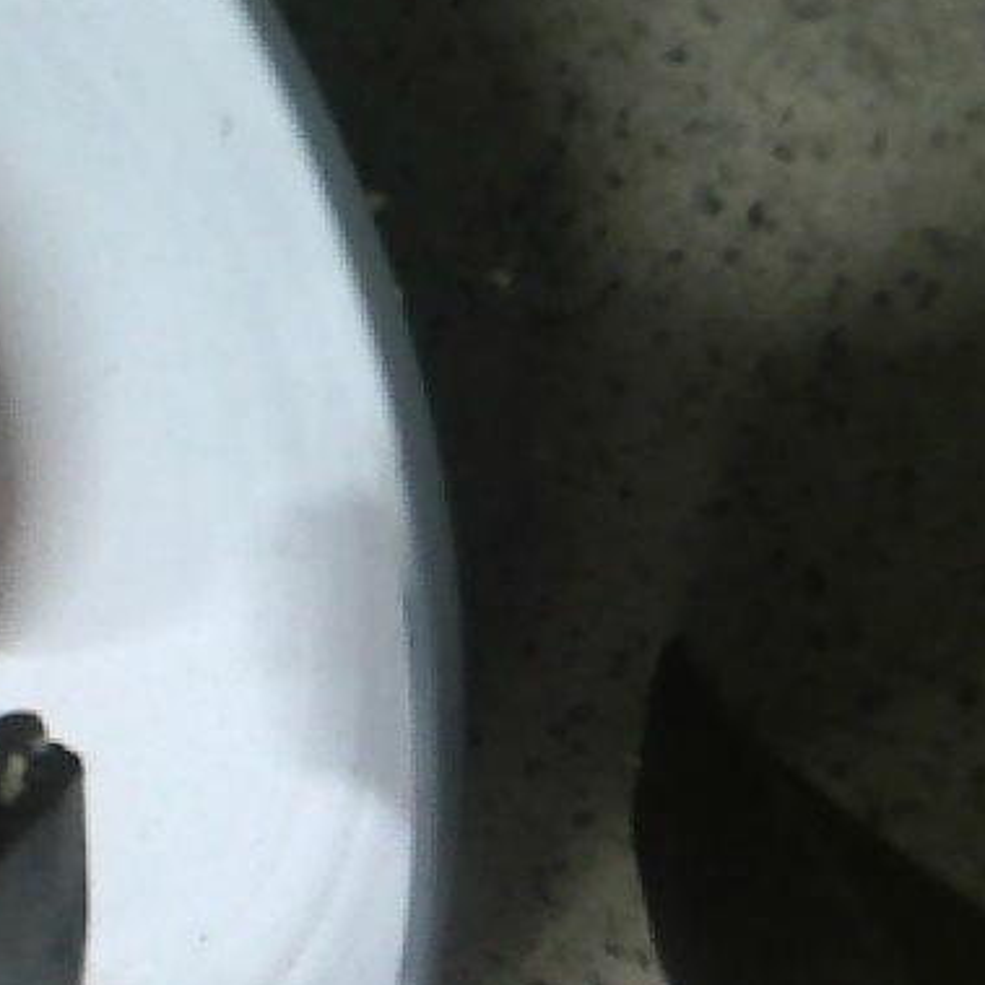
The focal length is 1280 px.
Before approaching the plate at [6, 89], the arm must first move 42 millimetres to the left and 57 millimetres up.
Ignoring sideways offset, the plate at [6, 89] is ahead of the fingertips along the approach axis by 64 millimetres.
